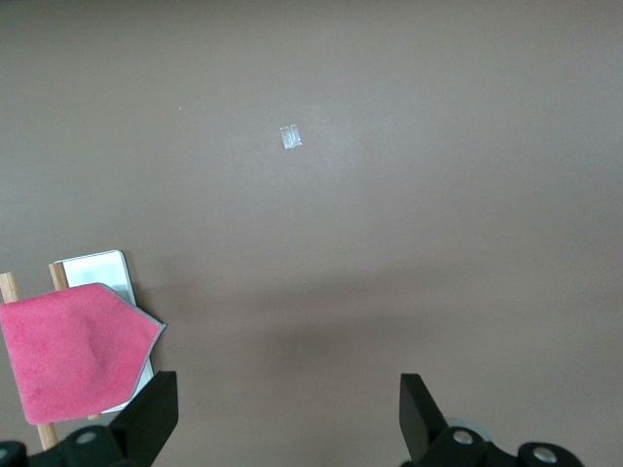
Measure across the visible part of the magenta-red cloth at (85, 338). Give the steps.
Physical span ≈ 15.9 cm
Opposite edges: (72, 287), (103, 409)
Span in the image = √((103 − 72)² + (409 − 287)²) = 126 px
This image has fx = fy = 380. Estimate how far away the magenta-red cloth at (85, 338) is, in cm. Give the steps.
Depth = focal length × physical span / span in the image = 380 × 15.9 / 126 = 48.0 cm
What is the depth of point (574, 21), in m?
0.510
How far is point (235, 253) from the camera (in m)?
0.551
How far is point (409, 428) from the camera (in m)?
0.135
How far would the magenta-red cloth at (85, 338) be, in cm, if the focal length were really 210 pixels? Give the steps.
Depth = focal length × physical span / span in the image = 210 × 15.9 / 126 = 26.5 cm
